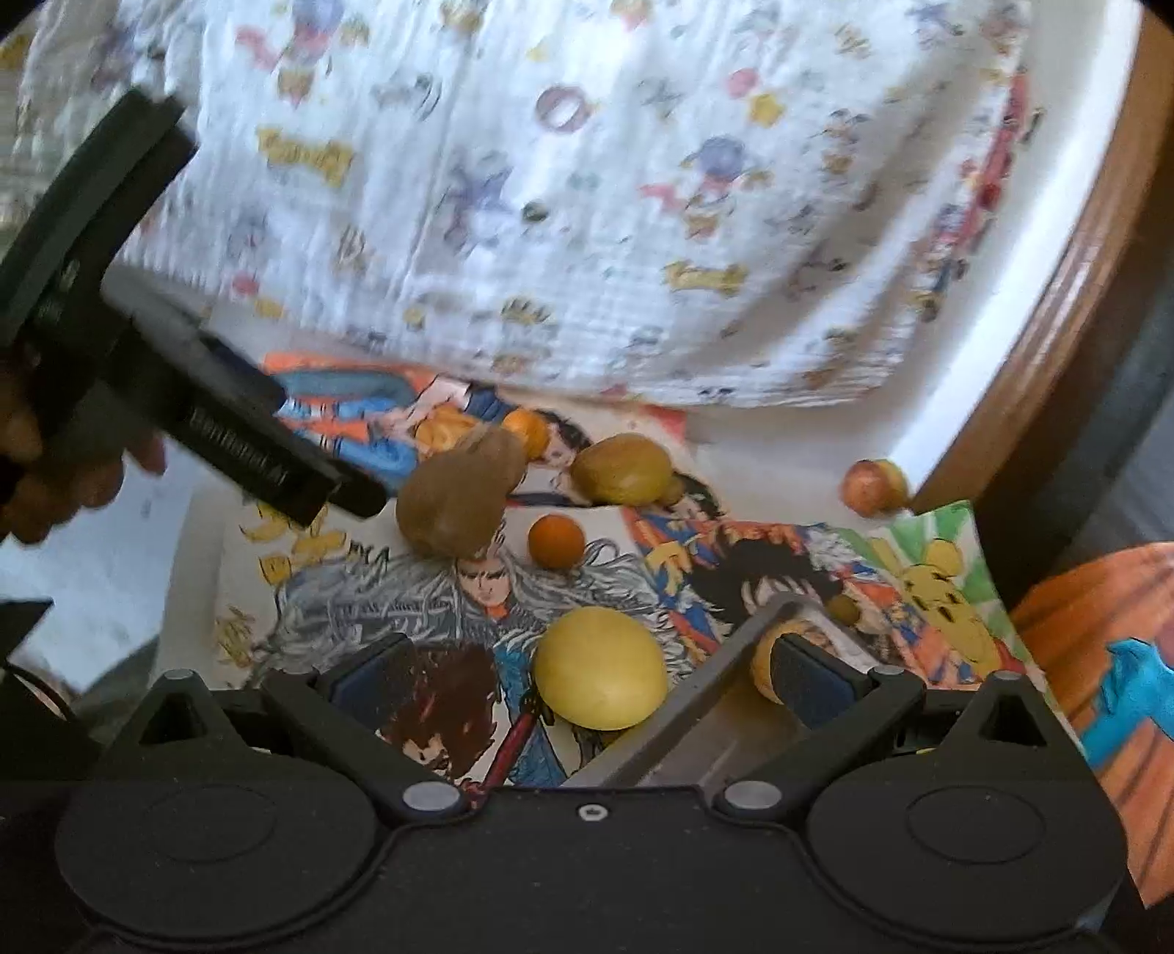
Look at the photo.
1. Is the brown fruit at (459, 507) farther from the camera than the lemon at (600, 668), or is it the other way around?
The brown fruit
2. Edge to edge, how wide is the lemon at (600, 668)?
~0.056 m
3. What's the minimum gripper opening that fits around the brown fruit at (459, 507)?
~0.054 m
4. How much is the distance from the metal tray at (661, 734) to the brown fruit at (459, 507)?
~0.151 m
